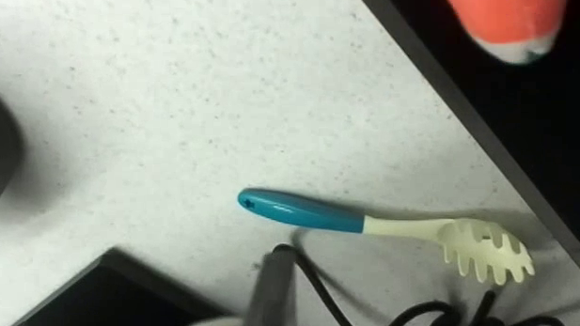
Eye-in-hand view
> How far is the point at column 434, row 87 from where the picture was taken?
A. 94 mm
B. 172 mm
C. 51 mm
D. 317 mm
D
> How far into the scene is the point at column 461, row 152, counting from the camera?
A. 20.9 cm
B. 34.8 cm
B
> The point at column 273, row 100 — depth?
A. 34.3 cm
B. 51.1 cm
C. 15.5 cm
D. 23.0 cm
A
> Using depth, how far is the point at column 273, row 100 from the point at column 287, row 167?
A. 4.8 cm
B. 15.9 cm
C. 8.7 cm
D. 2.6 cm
A
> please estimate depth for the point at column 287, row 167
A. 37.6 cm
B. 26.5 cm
A
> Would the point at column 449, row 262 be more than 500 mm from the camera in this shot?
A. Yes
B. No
B
